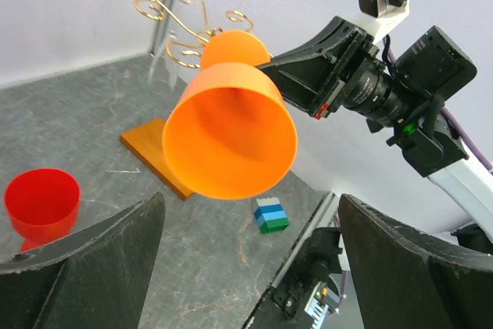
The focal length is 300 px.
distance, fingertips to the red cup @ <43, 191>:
39.7 cm
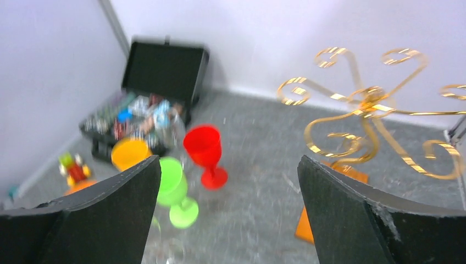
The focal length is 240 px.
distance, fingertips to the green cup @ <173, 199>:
36.8 cm
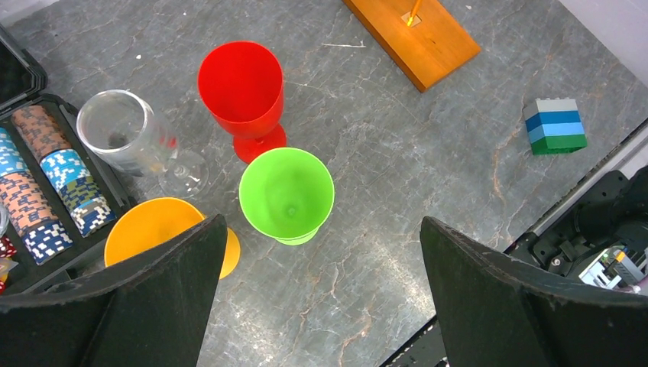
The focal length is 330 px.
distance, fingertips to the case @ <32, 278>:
39.5 cm
